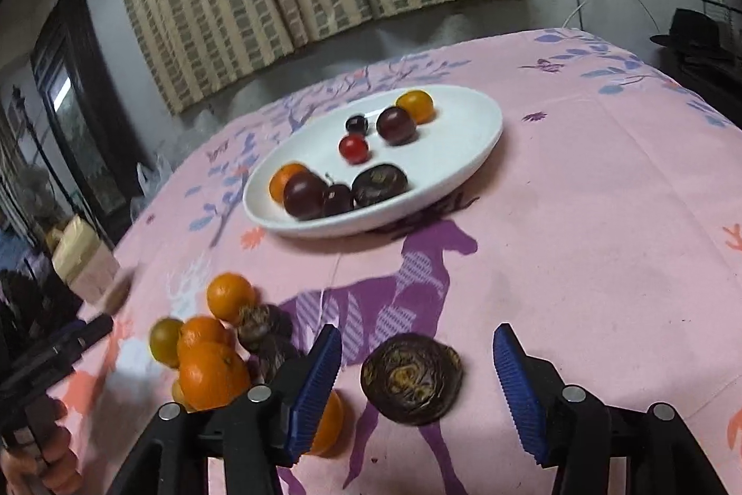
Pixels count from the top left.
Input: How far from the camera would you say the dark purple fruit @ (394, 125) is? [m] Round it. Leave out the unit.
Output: 0.30
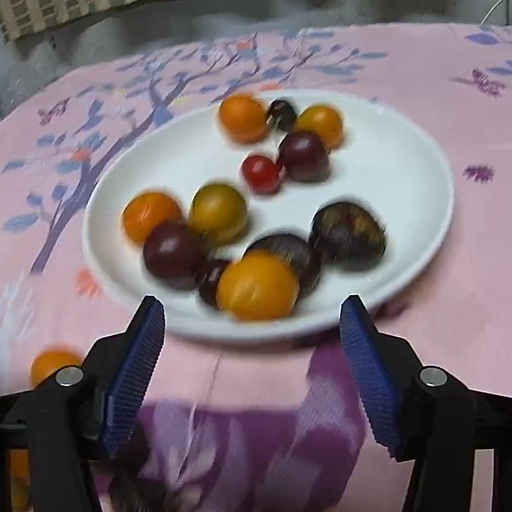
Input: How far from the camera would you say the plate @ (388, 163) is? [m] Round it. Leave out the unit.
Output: 0.27
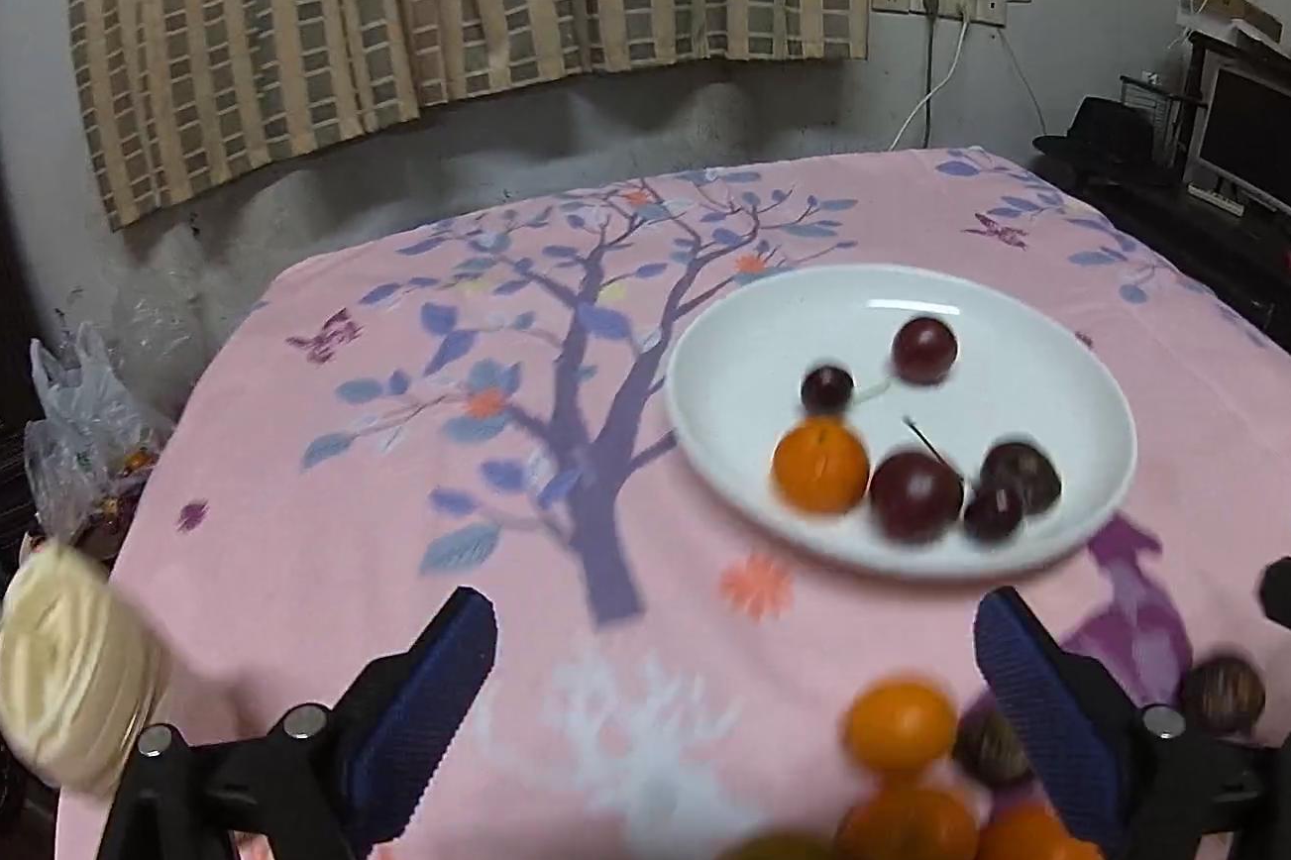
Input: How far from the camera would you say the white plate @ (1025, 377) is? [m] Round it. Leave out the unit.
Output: 0.35
